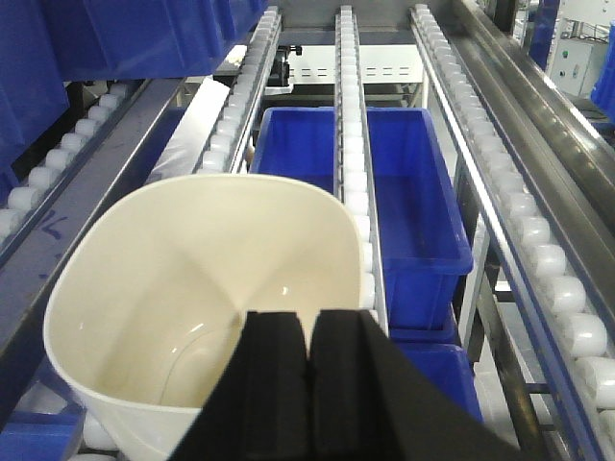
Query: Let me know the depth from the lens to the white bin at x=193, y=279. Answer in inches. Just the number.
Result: 11
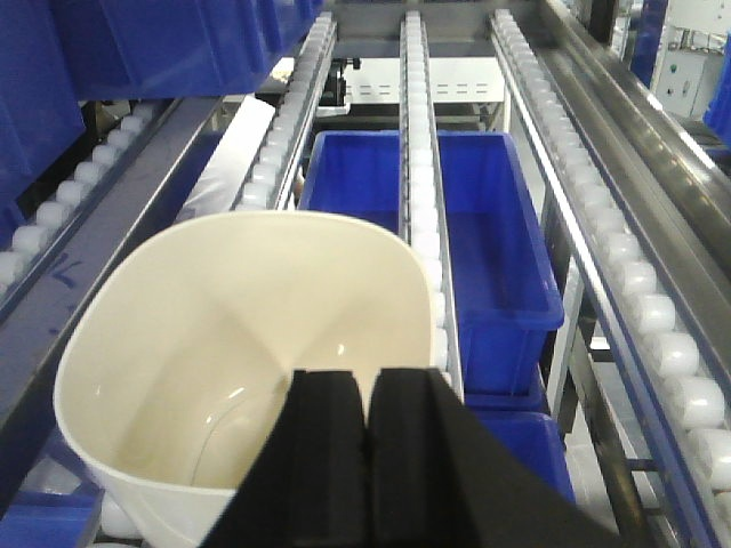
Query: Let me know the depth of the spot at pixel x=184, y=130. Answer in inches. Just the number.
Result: 22
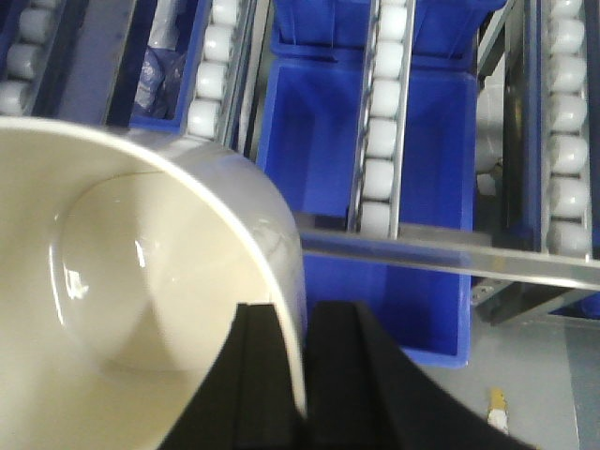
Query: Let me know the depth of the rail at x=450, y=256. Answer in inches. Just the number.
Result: 13
